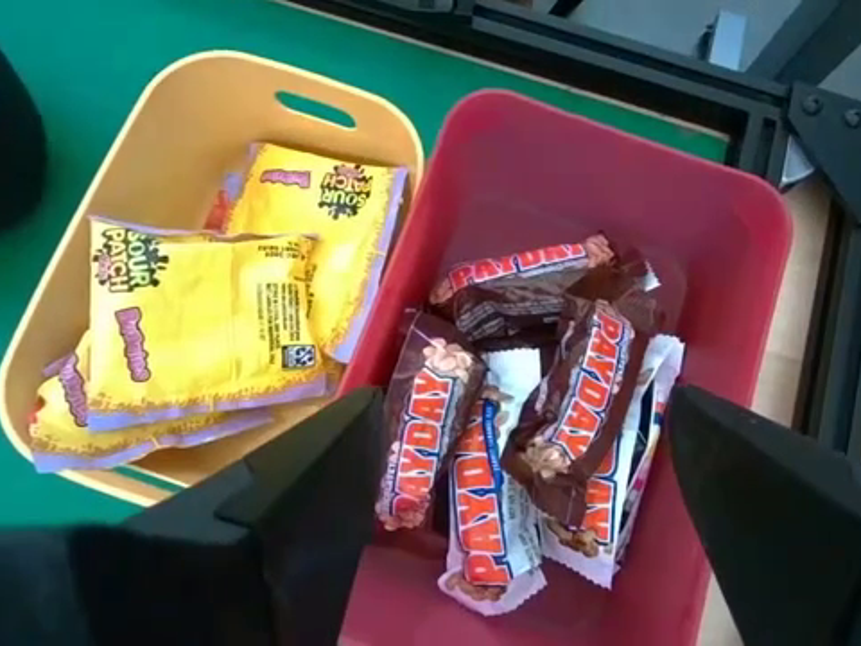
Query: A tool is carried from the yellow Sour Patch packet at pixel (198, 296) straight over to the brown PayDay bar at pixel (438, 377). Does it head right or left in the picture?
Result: right
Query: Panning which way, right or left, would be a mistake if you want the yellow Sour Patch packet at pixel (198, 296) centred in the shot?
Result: right
